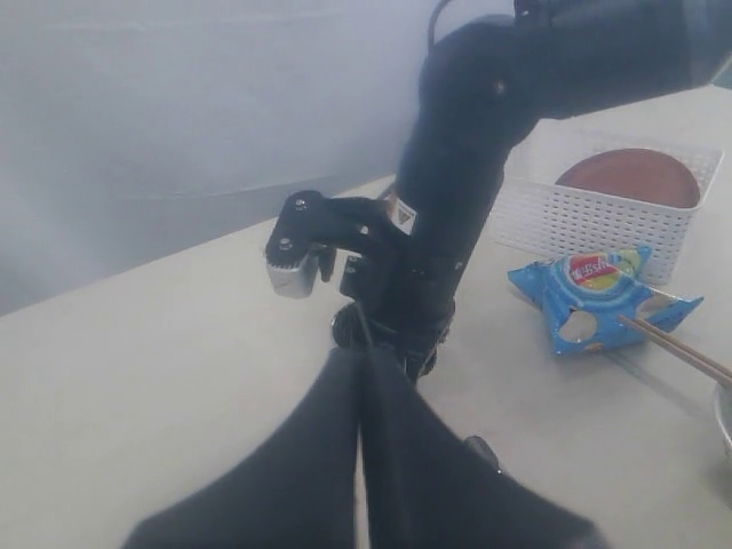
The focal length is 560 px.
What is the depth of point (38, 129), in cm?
72.4
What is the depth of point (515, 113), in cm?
31.2
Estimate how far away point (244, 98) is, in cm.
83.3
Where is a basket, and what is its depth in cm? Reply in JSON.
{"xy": [542, 217], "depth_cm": 58.0}
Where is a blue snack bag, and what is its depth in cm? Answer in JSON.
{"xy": [586, 291], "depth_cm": 48.3}
